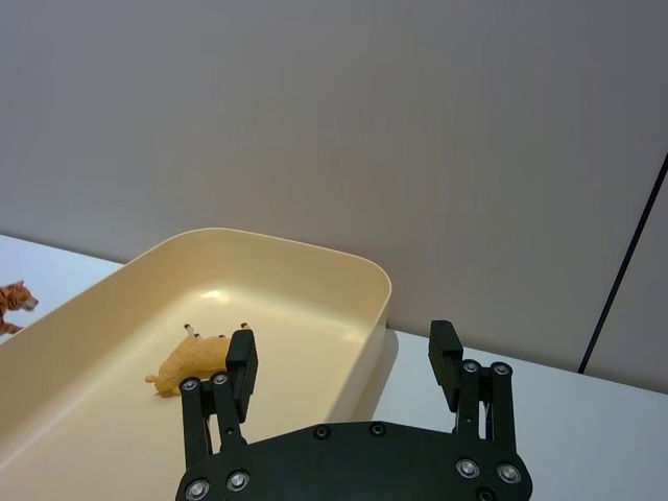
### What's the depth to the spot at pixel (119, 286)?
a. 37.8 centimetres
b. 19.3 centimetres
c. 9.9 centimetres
a

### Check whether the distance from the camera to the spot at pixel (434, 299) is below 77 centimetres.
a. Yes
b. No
a

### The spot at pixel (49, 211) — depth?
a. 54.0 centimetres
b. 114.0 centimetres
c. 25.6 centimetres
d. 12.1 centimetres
a

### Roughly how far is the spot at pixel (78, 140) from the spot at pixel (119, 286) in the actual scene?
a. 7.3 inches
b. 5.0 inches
a

